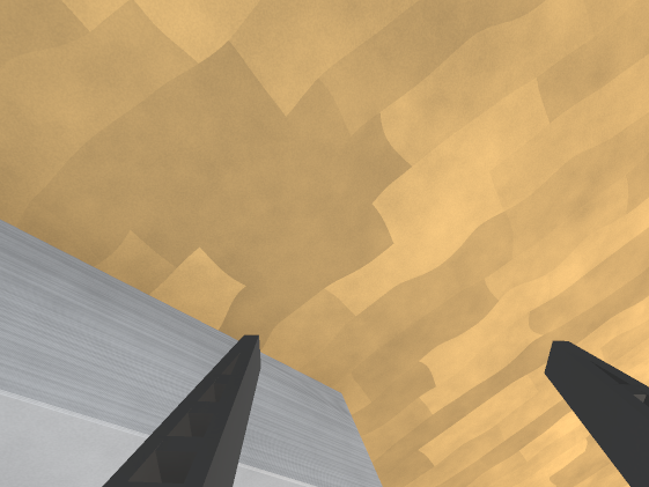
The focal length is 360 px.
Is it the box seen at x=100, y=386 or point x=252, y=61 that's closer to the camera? box seen at x=100, y=386
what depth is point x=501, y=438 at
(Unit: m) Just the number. 0.344
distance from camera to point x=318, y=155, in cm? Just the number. 17.6
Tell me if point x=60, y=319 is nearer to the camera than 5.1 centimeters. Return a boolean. false
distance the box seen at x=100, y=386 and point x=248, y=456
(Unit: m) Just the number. 0.063
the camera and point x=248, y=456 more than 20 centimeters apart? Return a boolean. false
